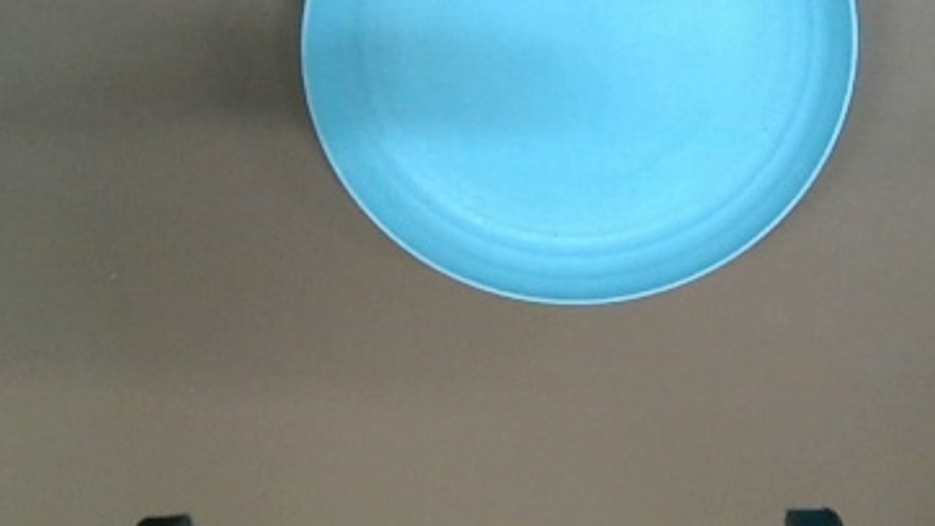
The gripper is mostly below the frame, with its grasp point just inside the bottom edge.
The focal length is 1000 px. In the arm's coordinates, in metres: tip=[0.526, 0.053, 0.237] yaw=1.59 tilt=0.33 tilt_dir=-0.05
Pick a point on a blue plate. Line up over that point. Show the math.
Blue plate: pixel (580, 27)
Where the gripper would land: (537, 54)
Error right in the image ~ 0.016 m
Error up in the image ~ 0.011 m
Image right, in the arm's axes = (cos(yaw), sin(yaw)) = (cos(1.59), sin(1.59)) = (-0.019, 1.000)
Image up, in the arm's axes = (-sin(yaw), cos(yaw)) = (-1.000, -0.019)
Move = error right * image right + error up * image up = 0.016 * (-0.019, 1.000) + 0.011 * (-1.000, -0.019) = (-0.011, 0.016) m
New position = tip + move = (0.526, 0.053) + (-0.011, 0.016) = (0.515, 0.069) m
Distance to move = sqrt((-0.011)**2 + 0.016**2) = 0.019 m
Lined up to begin with (within 0.02 m)? 0.019 < 0.02, so yes
